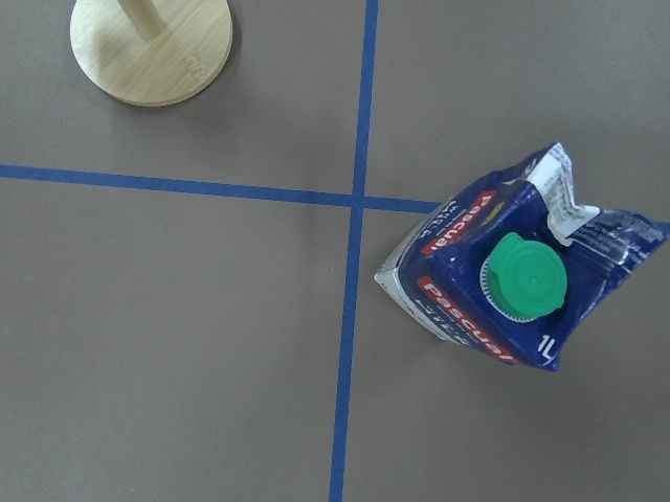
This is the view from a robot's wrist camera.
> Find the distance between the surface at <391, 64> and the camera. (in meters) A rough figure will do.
It's about 0.40 m away.
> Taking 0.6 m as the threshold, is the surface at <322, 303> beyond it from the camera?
No
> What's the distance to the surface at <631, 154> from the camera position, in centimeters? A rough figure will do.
40 cm from the camera.
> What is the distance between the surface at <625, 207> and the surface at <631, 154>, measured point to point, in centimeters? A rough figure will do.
Just about 5 cm.
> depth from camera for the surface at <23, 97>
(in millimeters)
386 mm or so.
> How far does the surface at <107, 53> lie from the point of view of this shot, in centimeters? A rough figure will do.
The surface at <107, 53> sits about 38 cm away.
